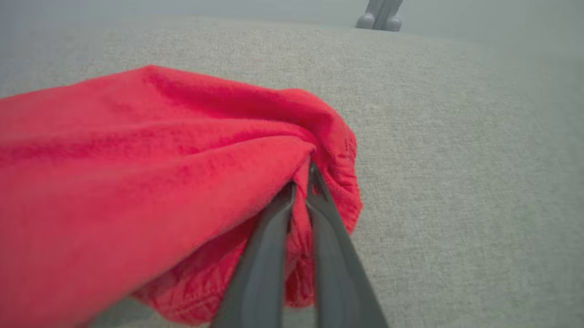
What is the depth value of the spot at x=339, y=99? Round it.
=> Roughly 18 centimeters.
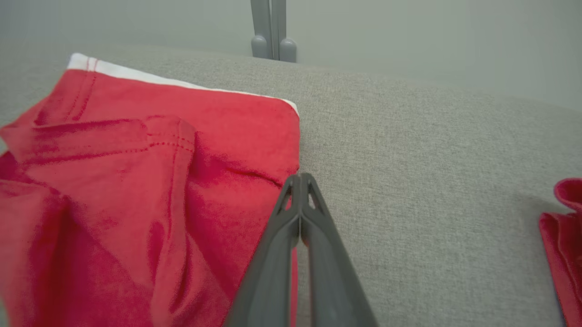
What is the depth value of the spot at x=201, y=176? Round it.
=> Roughly 12 centimeters.
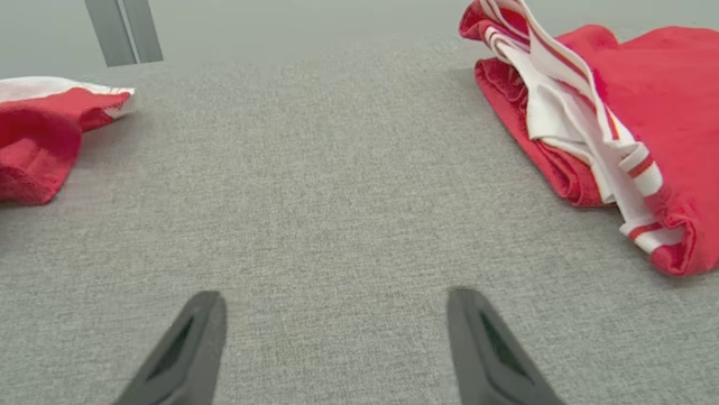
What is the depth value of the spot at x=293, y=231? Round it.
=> Roughly 24 centimeters.
